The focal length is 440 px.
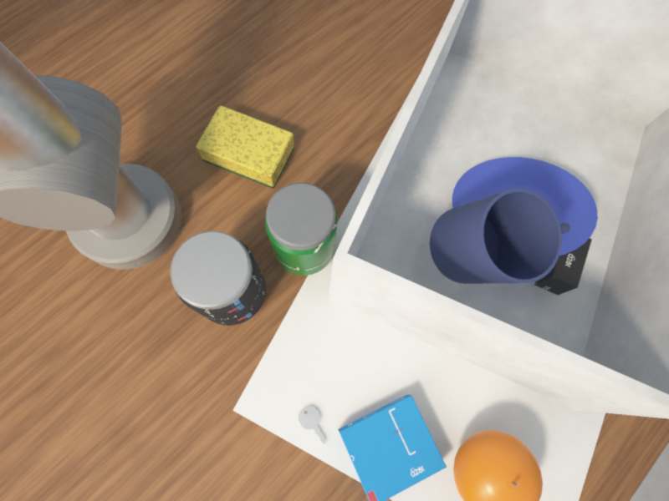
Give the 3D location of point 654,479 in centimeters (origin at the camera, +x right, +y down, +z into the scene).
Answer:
(88.0, 63.2, 121.1)

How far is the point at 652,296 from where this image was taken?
1.404 feet

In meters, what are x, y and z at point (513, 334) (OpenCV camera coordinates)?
(0.137, 0.065, 0.339)

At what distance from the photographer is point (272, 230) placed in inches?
16.56

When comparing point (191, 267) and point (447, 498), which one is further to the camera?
point (447, 498)

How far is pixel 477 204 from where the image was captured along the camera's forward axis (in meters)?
0.40

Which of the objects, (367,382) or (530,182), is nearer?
(367,382)

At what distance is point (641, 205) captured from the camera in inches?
20.38

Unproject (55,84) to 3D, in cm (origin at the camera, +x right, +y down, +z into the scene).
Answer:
(-22.8, -13.6, 36.0)

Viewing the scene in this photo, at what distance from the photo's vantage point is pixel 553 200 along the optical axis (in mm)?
530

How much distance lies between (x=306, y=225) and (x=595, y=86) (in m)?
0.44

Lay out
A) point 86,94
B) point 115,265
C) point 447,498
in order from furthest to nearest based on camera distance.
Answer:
1. point 115,265
2. point 447,498
3. point 86,94

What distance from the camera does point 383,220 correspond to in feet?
1.78

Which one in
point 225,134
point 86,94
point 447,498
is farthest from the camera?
point 225,134

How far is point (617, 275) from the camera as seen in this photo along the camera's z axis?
19.86 inches

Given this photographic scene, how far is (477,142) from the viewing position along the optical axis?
1.900ft

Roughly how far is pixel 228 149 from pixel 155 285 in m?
0.18

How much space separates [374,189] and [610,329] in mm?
313

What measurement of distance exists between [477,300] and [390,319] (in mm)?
118

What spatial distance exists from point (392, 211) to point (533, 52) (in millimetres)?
277

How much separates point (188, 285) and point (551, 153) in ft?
1.58

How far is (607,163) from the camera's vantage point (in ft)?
1.89
